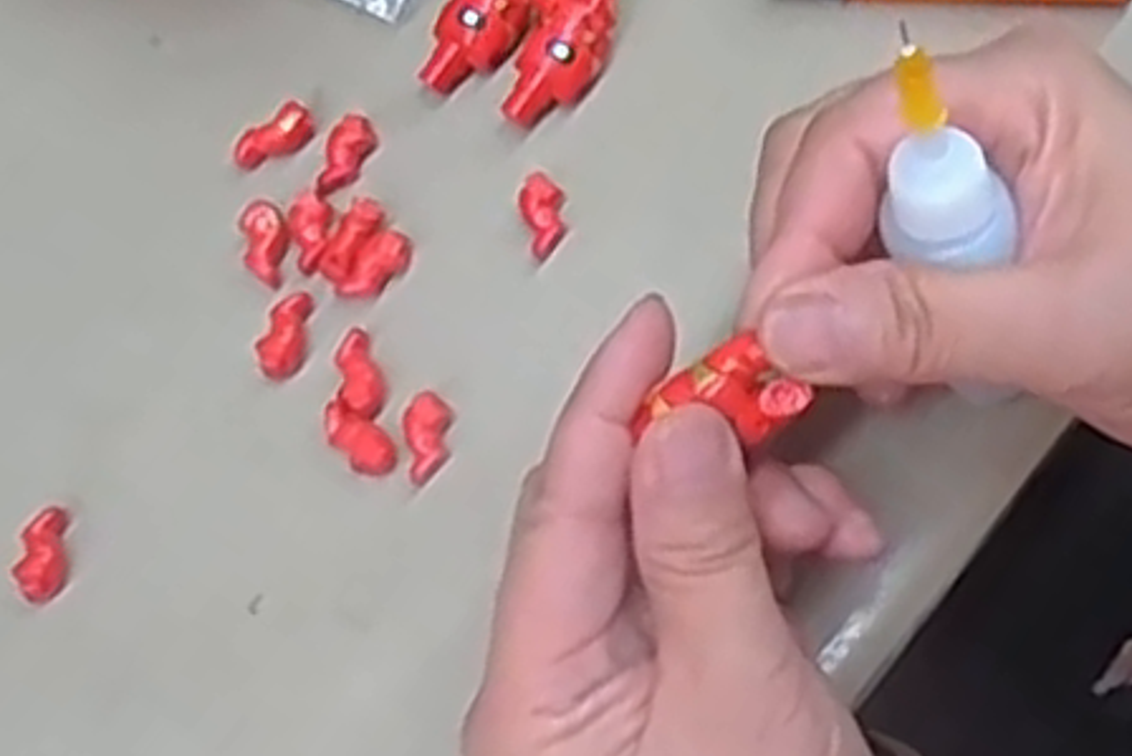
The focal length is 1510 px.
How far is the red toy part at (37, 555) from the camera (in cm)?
30.7
